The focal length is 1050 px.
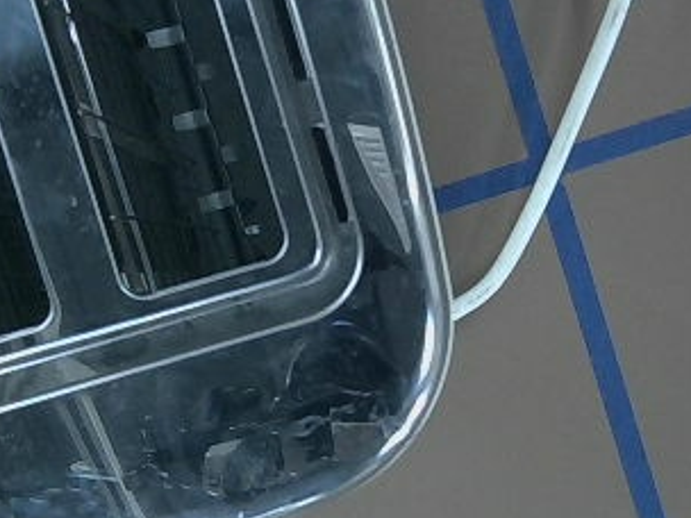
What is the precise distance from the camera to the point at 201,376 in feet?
0.73

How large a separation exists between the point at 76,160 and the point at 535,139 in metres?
0.22

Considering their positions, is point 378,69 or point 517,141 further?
point 517,141

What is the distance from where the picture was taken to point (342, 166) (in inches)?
8.81

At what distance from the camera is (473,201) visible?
0.41 m

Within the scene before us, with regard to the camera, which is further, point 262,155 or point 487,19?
point 487,19

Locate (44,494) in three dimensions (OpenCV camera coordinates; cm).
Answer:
(-6.5, 5.1, 22.6)

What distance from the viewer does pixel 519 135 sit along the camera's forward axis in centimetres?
40.4

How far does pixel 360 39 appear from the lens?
225 millimetres

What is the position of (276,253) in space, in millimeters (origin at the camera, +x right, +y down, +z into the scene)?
(-15, -1, 228)

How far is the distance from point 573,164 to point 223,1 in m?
0.21

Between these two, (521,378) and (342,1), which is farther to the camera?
(521,378)

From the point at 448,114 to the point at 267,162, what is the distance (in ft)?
0.63

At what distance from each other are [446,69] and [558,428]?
0.473ft

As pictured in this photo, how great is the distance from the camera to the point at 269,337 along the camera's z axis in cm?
22.3

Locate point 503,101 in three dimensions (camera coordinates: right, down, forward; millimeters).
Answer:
(60, -60, 405)

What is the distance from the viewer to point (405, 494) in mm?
407

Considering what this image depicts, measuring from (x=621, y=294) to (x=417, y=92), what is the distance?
0.11m

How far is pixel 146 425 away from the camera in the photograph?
8.82 inches

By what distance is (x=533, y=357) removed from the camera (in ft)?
1.32

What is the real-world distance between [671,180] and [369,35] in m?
0.21
